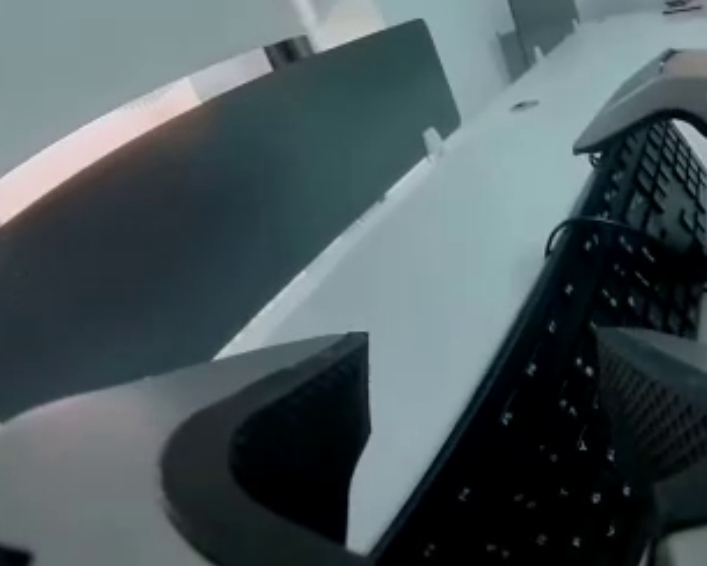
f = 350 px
Prompt: Estimate depth: the spot at column 499, row 214.
[A] 64 cm [B] 39 cm
Response: B

Prompt: does the spot at column 518, row 66 exceed 190 cm in distance from the camera
[A] No [B] Yes
Response: A

Prompt: Based on this photo, what's the distance between the spot at column 499, row 214 and the spot at column 381, row 441?
[A] 27 cm [B] 14 cm [C] 7 cm [D] 55 cm
Response: A

Prompt: From where the camera stands, is the spot at column 640, row 223 or the spot at column 606, row 89 closer?
[A] the spot at column 606, row 89 [B] the spot at column 640, row 223
Response: B

Prompt: For this image, is the camera closer to the spot at column 629, row 168 or not, when compared with the spot at column 564, row 17?
[A] No [B] Yes
Response: B

Prompt: Please report the distance between the lens and the spot at column 381, row 441.
[A] 48 cm [B] 27 cm
Response: B

